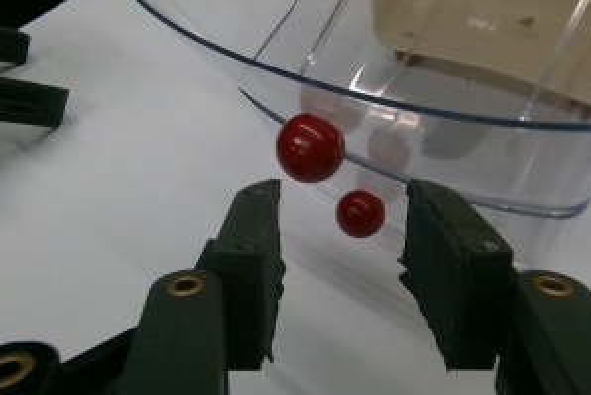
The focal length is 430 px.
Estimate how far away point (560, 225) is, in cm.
17.2
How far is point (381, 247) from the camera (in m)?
0.18
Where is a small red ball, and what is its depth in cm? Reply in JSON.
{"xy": [361, 213], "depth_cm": 15.0}
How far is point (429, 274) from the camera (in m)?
0.09
